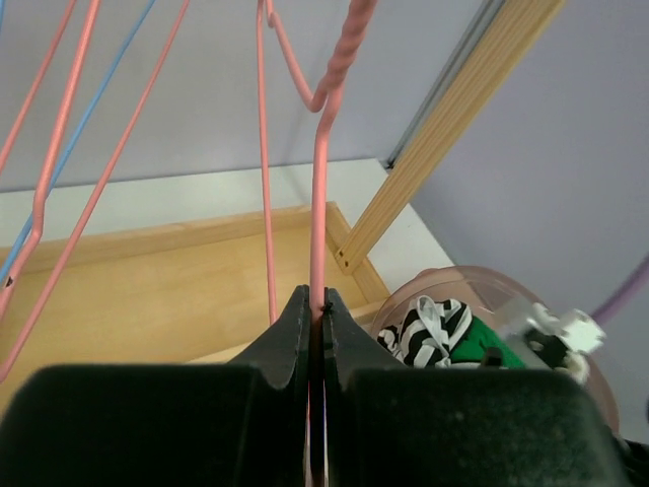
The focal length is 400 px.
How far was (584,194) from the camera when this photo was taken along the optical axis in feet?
2.272

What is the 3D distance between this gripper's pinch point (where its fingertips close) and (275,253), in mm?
566

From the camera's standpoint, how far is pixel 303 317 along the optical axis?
11.1 centimetres

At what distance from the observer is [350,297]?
2.310ft

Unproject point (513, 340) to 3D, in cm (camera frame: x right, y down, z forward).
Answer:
(11.7, 5.8, 24.4)

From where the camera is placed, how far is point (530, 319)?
240 millimetres

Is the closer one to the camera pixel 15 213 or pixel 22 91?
pixel 22 91

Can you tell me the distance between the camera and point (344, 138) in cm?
89.2

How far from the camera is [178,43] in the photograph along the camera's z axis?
21.54 inches

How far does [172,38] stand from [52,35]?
0.137 meters

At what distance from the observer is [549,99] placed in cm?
71.4

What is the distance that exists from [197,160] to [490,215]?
0.618 meters

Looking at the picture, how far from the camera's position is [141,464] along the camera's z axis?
0.029 meters

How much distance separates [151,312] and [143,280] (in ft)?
0.186

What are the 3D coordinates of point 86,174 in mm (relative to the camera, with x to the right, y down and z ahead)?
(-397, -121, 650)

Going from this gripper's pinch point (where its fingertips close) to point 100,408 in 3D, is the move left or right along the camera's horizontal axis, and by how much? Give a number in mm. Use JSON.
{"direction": "left", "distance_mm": 16}

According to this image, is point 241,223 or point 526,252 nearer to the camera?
point 241,223

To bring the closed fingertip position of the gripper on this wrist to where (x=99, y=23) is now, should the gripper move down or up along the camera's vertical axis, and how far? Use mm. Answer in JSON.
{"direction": "up", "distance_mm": 295}

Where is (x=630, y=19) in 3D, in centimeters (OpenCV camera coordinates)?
(46.4, -34.7, 59.9)

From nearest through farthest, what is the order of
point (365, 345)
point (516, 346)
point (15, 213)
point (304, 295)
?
point (365, 345) < point (304, 295) < point (516, 346) < point (15, 213)

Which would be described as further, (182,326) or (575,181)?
(575,181)

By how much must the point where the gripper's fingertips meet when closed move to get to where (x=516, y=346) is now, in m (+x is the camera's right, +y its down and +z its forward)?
(0.119, 0.042, 0.093)

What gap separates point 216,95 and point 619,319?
0.788m

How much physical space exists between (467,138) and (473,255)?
0.263 meters

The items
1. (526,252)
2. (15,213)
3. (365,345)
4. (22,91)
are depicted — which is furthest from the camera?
(526,252)

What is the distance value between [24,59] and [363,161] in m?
0.682

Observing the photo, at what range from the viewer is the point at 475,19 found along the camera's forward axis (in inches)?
30.51
